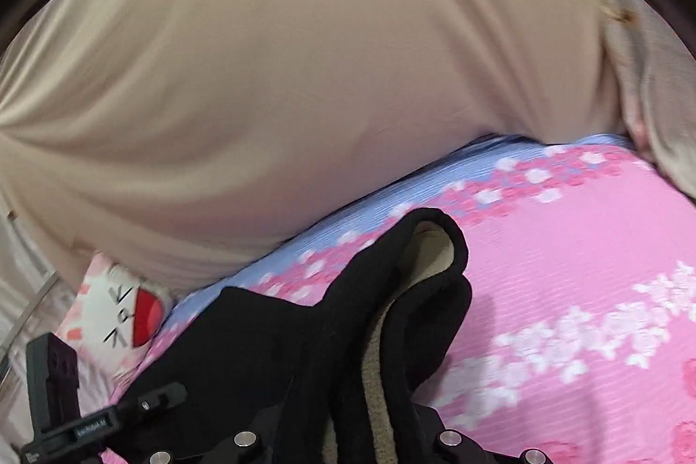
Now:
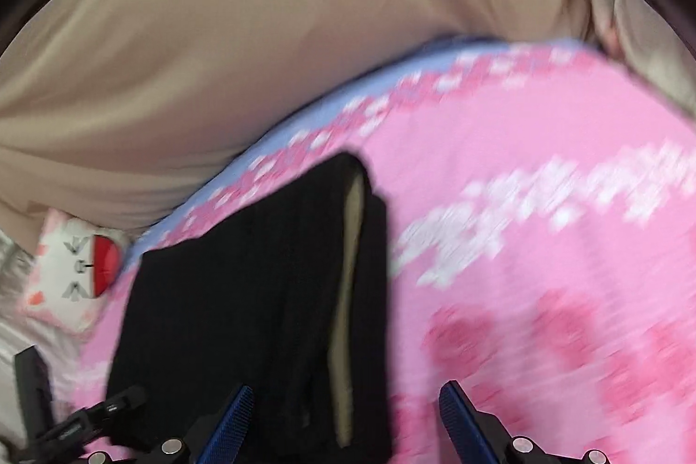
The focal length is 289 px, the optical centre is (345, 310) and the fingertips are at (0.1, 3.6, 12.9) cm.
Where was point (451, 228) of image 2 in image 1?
[483, 376]
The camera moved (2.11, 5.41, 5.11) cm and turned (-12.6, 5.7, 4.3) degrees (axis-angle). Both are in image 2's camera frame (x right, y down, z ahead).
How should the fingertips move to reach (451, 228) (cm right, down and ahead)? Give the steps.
In image 1: (483, 376)
Lens distortion: too large to triangulate
Estimated depth ≈ 18.6 cm
Right of the camera ≈ 7.4 cm
Down from the camera ≈ -5.7 cm
From the fingertips = (right, down, depth) - fingertips = (7.4, -5.7, 18.6) - (0.1, 3.6, 12.9) = (7.3, -9.3, 5.7) cm
Between the fingers? no
